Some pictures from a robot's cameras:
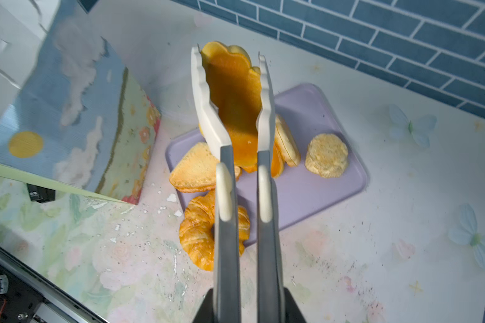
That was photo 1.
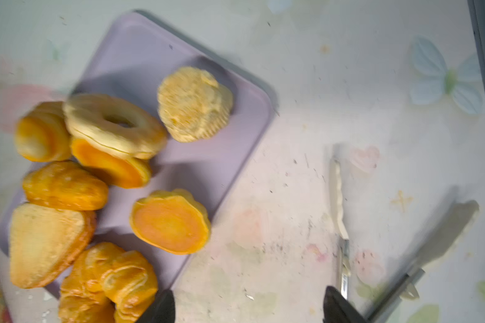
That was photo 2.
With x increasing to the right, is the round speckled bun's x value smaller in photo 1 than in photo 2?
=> no
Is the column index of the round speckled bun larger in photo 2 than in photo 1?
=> no
